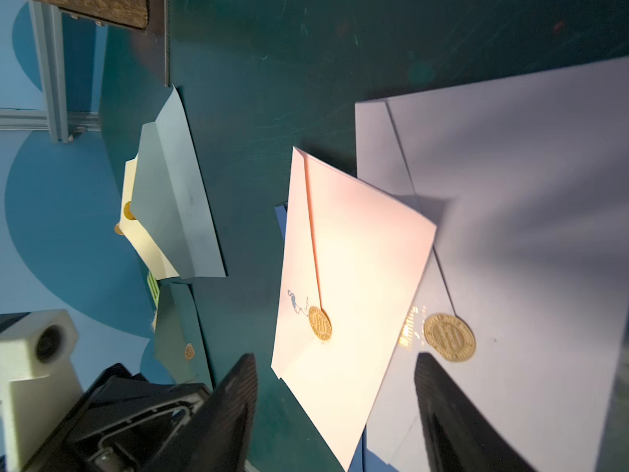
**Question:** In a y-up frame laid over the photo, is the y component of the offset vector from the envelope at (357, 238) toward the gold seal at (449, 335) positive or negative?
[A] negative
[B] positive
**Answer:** A

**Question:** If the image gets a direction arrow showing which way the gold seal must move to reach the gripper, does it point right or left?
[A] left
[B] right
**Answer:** A

